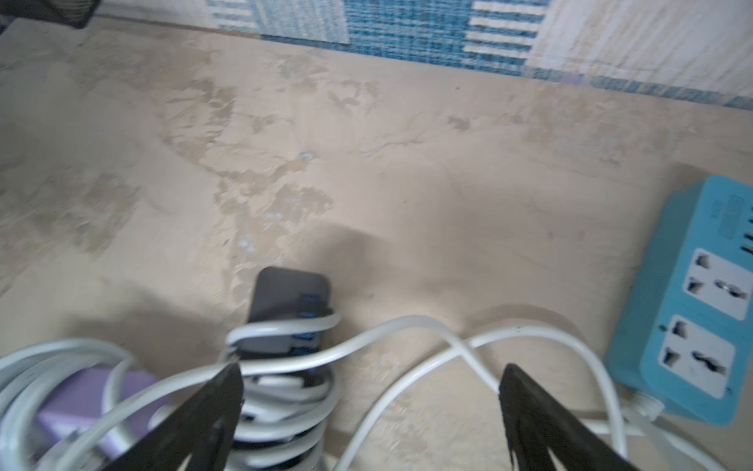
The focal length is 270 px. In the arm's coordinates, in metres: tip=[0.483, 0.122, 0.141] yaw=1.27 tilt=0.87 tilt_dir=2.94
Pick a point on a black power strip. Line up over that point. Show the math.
Black power strip: at (290, 296)
Spot straight below the gripper: (390, 368)
Error right in the image ≈ -0.063 m
Error up in the image ≈ 0.041 m
Image right, in the arm's axes = (cos(yaw), sin(yaw)) = (cos(1.27), sin(1.27)) = (0.296, 0.955)
Image up, in the arm's axes = (-sin(yaw), cos(yaw)) = (-0.955, 0.296)
Move = error right * image right + error up * image up = -0.063 * (0.296, 0.955) + 0.041 * (-0.955, 0.296) = (-0.058, -0.048) m
Target = tip + move = (0.483, 0.122) + (-0.058, -0.048) = (0.425, 0.074) m
Distance to move = sqrt((-0.058)^2 + (-0.048)^2) = 0.075 m
Lined up already (within 0.02 m)? 0.075 >= 0.02, so no
